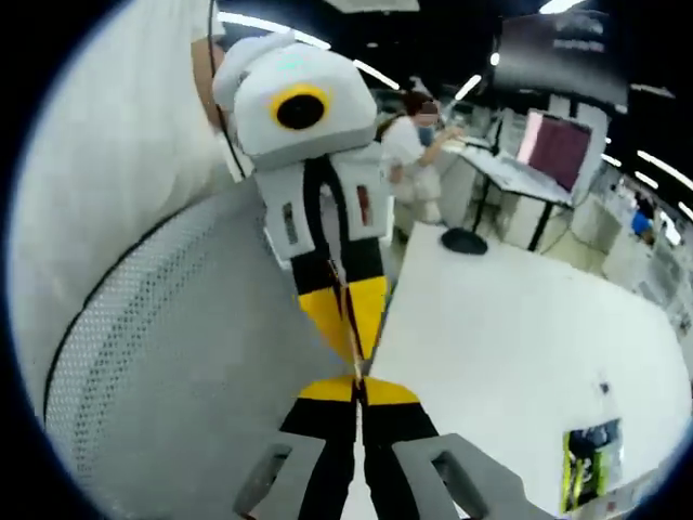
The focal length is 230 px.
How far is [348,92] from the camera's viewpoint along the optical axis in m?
0.083

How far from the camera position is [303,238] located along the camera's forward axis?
0.409ft

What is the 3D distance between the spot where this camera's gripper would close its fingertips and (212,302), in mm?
125

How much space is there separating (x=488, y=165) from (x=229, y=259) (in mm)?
698

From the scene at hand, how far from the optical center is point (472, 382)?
0.209m

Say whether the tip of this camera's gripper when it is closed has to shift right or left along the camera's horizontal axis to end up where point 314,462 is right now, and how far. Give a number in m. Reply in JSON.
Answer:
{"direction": "left", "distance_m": 0.023}

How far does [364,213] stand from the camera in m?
0.126

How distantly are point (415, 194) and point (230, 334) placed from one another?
1.377 meters

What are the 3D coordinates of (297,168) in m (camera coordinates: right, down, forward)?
(-0.039, -0.063, 0.128)

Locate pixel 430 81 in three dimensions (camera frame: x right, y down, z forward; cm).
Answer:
(132.1, -360.7, 312.2)

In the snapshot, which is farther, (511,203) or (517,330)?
(511,203)

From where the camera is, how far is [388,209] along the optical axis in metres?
0.131

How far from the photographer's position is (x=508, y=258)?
40.2cm

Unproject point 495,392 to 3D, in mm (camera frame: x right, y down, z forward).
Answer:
(148, 135, 196)

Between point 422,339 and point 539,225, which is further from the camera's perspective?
point 539,225

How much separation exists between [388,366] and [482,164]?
62.1 cm

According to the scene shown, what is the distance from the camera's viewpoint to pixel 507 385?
0.201 m

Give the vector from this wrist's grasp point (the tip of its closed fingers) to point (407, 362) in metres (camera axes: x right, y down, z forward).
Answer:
(0.039, 0.045, 0.105)

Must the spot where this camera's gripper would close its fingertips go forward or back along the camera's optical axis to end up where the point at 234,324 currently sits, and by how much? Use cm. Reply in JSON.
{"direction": "forward", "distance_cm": 2.6}

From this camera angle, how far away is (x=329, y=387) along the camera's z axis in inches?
3.54

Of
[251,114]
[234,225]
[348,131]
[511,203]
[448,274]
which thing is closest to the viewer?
[251,114]

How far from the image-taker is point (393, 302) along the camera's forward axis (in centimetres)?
30.1

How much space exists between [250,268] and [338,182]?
0.340 feet

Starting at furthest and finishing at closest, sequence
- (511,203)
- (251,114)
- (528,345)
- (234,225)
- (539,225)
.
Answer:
(511,203) > (539,225) > (528,345) > (234,225) > (251,114)

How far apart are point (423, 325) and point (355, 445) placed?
16.5 cm

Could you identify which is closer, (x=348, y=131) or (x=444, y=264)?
(x=348, y=131)

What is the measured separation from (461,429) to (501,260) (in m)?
0.338
